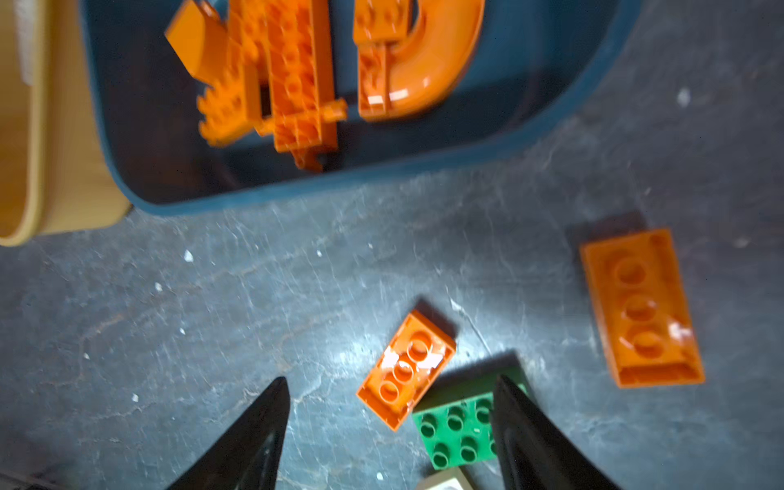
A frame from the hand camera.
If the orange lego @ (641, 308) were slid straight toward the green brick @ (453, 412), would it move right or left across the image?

left

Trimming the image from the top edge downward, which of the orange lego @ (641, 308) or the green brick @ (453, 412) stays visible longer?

the green brick

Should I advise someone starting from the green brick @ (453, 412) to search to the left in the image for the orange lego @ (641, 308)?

no

